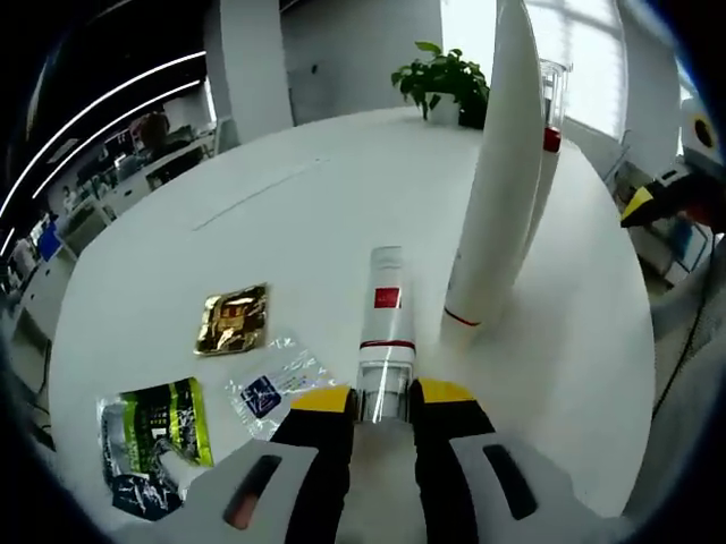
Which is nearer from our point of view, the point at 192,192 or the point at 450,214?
the point at 450,214

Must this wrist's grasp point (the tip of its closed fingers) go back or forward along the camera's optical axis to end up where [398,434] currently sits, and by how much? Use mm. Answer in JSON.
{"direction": "back", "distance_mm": 18}

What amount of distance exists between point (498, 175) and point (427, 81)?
0.862 metres

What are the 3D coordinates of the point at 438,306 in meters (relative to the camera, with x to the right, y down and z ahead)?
(0.051, 0.025, 0.168)

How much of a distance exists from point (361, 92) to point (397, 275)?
2964mm

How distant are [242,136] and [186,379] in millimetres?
2750

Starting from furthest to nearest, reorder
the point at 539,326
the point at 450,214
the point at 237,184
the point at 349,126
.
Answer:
the point at 349,126 → the point at 237,184 → the point at 450,214 → the point at 539,326

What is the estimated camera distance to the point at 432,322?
159mm

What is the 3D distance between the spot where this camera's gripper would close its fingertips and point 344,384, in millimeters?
21

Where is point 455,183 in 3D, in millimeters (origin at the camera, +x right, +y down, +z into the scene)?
(131, -132, 324)

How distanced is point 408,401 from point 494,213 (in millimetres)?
86

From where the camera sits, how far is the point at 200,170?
0.591 metres

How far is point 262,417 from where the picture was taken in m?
0.114

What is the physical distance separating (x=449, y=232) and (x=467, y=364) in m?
0.141

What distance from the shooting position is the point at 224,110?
1.851 m

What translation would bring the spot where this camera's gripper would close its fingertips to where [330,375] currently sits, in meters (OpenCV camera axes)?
(-0.020, 0.013, 0.011)

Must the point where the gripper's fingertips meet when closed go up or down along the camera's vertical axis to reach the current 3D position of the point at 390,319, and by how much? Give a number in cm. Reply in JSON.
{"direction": "up", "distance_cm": 2.7}

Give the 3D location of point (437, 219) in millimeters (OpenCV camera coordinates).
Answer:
(76, -58, 252)

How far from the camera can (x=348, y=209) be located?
0.911 feet

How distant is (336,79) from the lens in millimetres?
2251

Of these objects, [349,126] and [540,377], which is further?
[349,126]

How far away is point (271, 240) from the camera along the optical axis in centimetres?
24.3

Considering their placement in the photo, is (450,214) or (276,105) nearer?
(450,214)

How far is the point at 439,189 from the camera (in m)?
0.308

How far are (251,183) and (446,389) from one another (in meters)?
0.446

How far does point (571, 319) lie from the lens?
5.64 inches

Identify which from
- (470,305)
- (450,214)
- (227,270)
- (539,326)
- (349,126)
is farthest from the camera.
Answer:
(349,126)
